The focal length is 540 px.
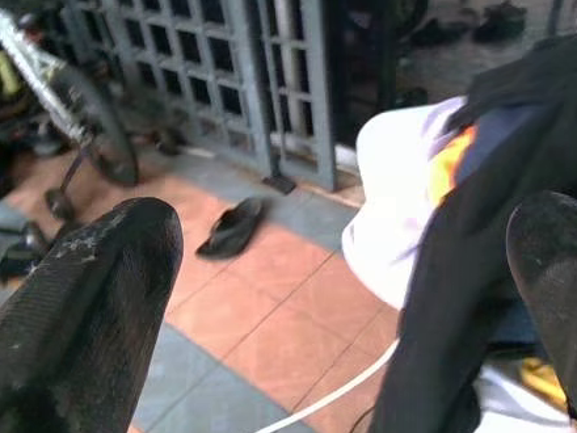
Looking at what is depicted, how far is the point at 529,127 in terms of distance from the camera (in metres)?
0.258

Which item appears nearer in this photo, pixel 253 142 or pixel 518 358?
pixel 518 358

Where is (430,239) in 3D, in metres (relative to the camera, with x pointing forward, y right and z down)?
(0.296, 0.079, 0.013)

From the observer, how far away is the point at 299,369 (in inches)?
42.56

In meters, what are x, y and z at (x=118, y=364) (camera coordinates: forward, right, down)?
(0.075, -0.023, 0.020)

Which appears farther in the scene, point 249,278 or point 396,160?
point 249,278

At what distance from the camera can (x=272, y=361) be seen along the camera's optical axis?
110.6 cm

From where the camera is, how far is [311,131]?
1.463 metres

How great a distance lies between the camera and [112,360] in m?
0.073

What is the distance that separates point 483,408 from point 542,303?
0.265 metres

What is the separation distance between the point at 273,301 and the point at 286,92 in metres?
0.544

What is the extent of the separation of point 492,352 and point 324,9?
985 mm

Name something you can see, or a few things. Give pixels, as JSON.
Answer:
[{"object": "white cable", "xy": [273, 428]}]

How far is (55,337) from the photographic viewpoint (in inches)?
2.49

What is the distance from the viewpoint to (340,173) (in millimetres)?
1529

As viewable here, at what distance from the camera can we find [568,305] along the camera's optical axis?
8.2 cm

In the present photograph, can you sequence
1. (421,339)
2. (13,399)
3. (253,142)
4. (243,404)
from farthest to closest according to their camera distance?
1. (253,142)
2. (243,404)
3. (421,339)
4. (13,399)

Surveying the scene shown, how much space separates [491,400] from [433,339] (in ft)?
0.267
